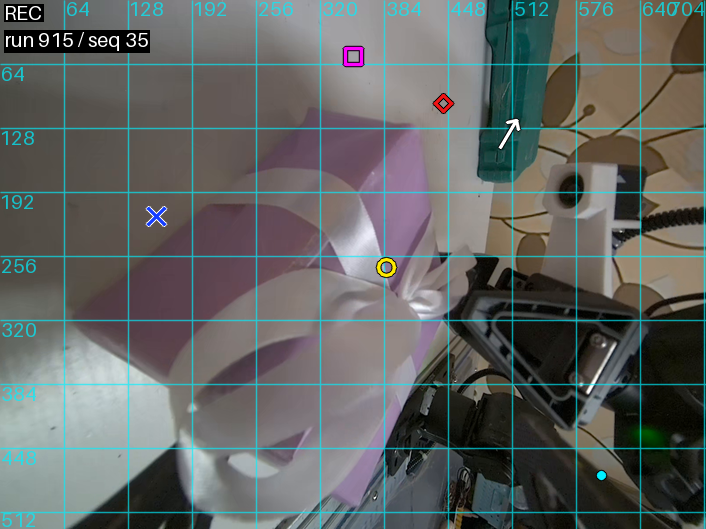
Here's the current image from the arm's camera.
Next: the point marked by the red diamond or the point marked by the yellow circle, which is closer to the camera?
the point marked by the yellow circle
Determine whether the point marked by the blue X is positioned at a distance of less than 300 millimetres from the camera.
yes
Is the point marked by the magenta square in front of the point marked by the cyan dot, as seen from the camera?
no
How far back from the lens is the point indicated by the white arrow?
407 millimetres
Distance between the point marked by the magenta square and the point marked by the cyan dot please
229 millimetres
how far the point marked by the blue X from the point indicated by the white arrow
456 millimetres
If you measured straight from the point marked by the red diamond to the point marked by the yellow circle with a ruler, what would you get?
255 millimetres
